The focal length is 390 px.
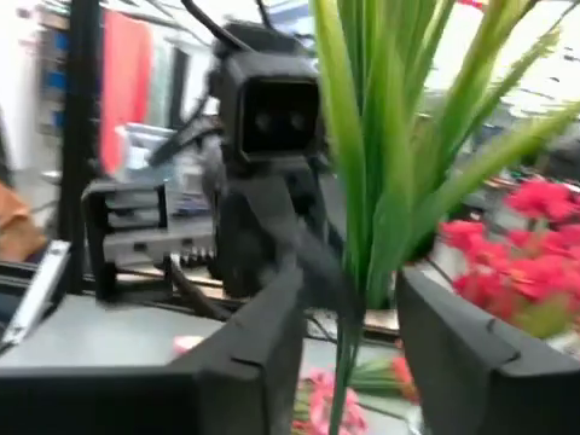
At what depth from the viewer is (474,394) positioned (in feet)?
0.20

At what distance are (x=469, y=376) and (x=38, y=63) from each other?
418.8cm

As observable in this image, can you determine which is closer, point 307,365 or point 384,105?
point 384,105

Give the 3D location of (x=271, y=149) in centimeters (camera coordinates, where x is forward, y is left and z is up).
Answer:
(20.7, 1.0, 3.6)

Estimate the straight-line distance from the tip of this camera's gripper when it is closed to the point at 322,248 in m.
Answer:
0.05

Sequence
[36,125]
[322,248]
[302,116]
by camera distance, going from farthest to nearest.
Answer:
[36,125], [302,116], [322,248]

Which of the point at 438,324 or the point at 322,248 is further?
the point at 322,248

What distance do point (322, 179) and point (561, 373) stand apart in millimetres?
167

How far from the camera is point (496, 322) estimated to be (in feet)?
0.23

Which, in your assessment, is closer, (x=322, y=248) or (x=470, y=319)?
(x=470, y=319)

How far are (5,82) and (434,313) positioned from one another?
4051 mm

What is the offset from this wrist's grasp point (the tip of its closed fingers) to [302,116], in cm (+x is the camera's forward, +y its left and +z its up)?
(9.6, 0.9, 7.1)

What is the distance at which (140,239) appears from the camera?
0.19 metres

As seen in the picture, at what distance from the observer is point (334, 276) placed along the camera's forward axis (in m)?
0.15

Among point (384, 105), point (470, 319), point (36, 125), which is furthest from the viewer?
point (36, 125)

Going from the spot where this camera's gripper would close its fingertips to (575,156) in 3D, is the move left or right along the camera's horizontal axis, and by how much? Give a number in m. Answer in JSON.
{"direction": "right", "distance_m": 3.308}

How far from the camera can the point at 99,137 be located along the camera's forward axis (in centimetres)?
57.4

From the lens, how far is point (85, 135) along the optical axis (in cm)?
56.3

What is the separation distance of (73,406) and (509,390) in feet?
0.18

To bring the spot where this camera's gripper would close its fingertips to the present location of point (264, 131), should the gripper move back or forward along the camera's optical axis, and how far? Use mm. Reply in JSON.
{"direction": "forward", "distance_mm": 92}

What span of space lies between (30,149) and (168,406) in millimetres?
4166

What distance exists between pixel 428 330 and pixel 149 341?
1.897 ft

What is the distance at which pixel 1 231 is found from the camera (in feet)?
3.85

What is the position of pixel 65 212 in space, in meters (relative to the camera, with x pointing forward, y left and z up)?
(0.589, 0.330, 0.008)

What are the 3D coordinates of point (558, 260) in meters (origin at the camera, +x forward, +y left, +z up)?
(0.242, -0.174, -0.028)

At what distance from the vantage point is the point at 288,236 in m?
0.17

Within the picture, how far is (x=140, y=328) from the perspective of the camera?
61.0cm
